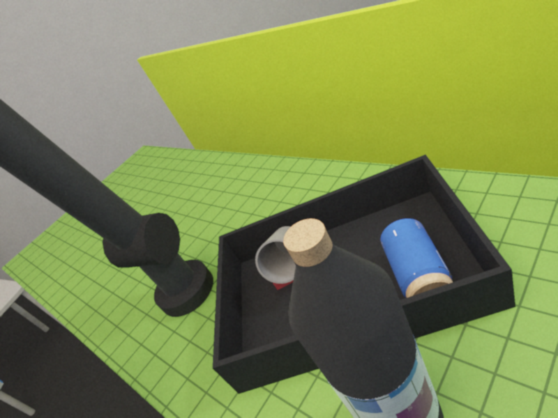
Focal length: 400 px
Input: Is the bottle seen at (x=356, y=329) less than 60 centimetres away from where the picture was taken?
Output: Yes
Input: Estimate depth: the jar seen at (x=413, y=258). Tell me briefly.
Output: It's about 52.7 centimetres away.
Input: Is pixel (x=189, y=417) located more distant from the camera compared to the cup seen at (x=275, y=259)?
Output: No
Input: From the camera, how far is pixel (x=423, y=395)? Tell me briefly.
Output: Roughly 36.6 centimetres from the viewpoint.
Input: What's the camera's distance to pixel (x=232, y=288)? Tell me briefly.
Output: I'd estimate 67.0 centimetres.
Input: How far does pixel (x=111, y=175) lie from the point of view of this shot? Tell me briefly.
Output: The camera is 136.8 centimetres from pixel (x=111, y=175).
